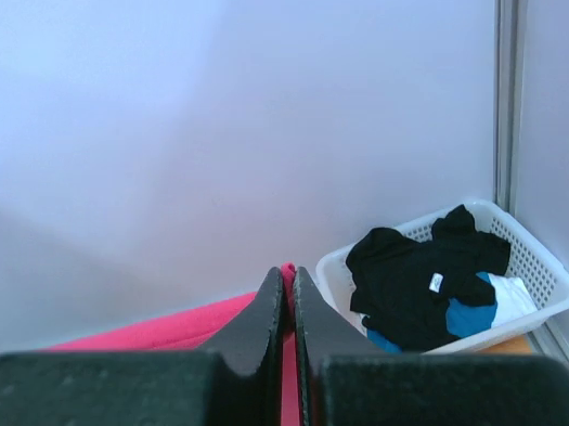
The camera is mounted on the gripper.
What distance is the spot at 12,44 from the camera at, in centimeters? 57.0 cm
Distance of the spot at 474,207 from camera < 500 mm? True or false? false
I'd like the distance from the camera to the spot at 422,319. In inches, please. 26.7 in
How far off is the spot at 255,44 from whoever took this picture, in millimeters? 579 mm
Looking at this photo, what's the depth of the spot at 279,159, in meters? 0.692 m
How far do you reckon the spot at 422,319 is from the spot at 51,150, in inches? 25.7 in
